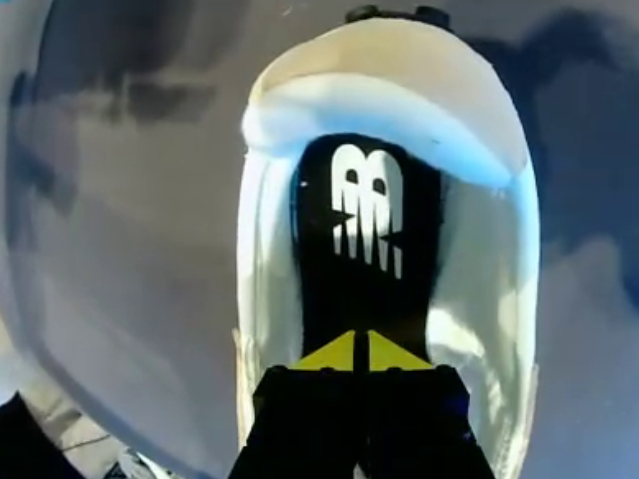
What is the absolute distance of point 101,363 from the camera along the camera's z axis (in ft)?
1.090

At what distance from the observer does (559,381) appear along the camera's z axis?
0.564 feet

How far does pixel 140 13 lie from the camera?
6.76 inches

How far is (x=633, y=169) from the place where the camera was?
11.9 centimetres

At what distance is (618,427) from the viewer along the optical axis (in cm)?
17.0

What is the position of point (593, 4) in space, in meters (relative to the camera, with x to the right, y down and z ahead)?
(0.130, -0.113, 0.097)

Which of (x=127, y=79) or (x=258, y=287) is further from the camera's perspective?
(x=127, y=79)

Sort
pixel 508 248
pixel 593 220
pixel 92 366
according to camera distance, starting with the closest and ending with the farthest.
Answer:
pixel 508 248
pixel 593 220
pixel 92 366

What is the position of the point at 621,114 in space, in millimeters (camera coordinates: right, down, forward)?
(147, -59, 112)

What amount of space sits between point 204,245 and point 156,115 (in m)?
0.088

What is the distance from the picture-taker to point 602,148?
0.402 feet

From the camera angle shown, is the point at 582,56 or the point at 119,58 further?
the point at 119,58

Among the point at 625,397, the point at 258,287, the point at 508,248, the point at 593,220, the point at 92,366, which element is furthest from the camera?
the point at 92,366

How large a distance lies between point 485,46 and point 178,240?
0.694ft

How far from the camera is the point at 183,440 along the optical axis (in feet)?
1.089

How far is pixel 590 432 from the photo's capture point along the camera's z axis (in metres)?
0.179

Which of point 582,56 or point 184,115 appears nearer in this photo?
point 582,56

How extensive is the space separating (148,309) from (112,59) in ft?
0.629

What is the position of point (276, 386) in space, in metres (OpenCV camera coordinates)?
(-0.012, 0.038, 0.083)

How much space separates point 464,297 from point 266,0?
0.171m

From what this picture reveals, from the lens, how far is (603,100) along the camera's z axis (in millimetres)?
114

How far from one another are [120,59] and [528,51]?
24.8 cm
